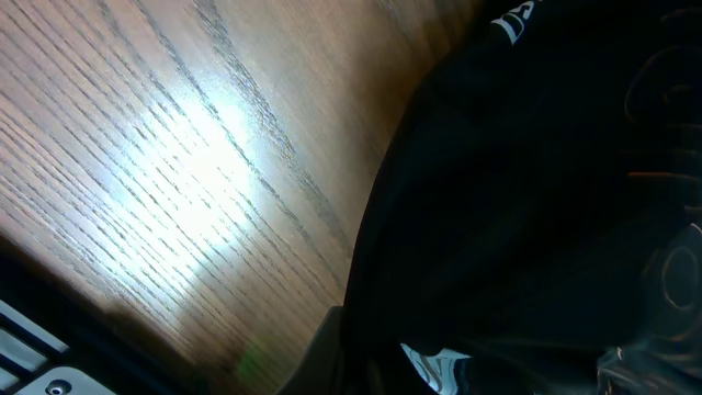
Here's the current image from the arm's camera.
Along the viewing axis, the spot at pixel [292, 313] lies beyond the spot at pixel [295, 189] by 2.9 cm.
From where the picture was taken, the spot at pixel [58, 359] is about 16.5 cm away.
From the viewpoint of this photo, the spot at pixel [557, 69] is 14.7 cm away.
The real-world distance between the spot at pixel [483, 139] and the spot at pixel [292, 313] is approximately 13.3 cm.
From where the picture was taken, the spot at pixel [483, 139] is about 15.5 cm away.
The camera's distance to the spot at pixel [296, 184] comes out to 16.7 cm.
